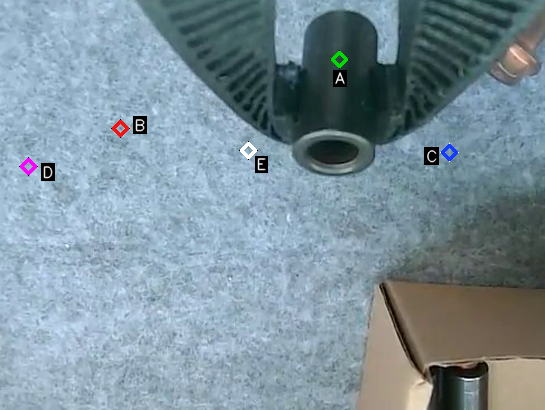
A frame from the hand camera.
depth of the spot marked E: 7in
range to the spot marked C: 7in
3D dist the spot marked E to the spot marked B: 2in
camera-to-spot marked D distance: 8in
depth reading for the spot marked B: 7in
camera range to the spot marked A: 5in
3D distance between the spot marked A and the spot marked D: 5in
